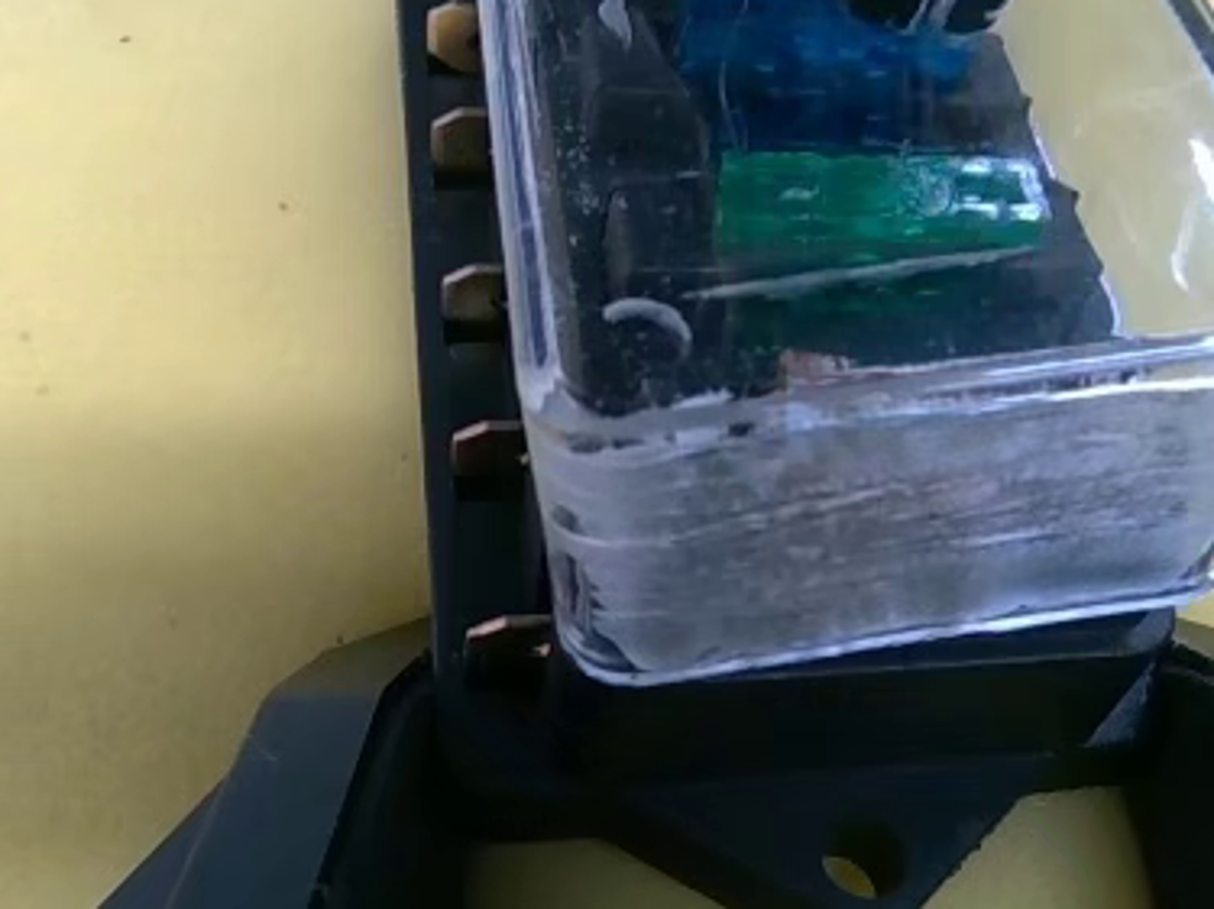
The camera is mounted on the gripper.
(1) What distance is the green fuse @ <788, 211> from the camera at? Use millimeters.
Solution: 74 millimeters.
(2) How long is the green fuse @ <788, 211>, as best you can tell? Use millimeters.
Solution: 19 millimeters.
